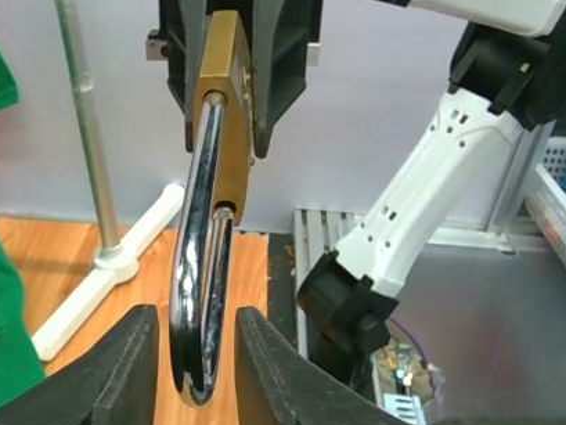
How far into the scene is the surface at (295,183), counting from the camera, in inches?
35.8 in
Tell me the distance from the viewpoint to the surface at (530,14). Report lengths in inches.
19.1 in
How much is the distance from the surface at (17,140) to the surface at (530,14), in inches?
27.0 in
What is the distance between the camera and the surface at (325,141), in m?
0.870 m
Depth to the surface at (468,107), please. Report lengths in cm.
55.3 cm
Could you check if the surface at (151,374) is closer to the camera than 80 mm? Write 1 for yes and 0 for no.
0
